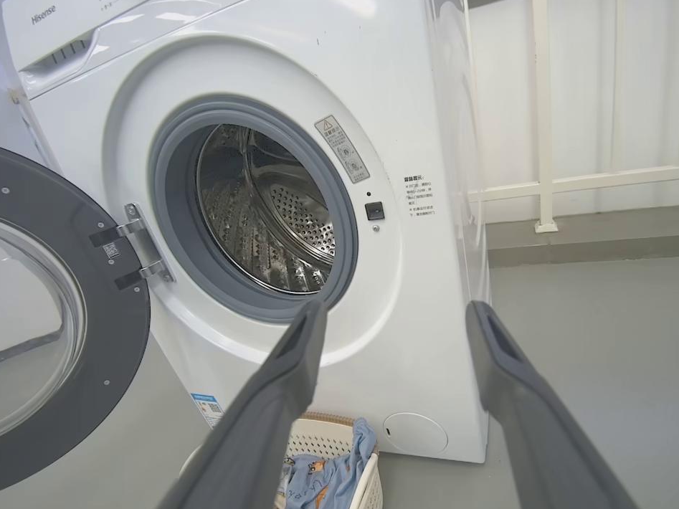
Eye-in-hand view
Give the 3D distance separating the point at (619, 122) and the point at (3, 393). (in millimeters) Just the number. 1359
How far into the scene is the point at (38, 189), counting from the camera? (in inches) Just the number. 18.2
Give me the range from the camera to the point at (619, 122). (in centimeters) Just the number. 87.0
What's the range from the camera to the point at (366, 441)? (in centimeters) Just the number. 44.9
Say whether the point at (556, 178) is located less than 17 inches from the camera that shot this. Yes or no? No.
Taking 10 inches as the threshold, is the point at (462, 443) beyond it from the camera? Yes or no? Yes.
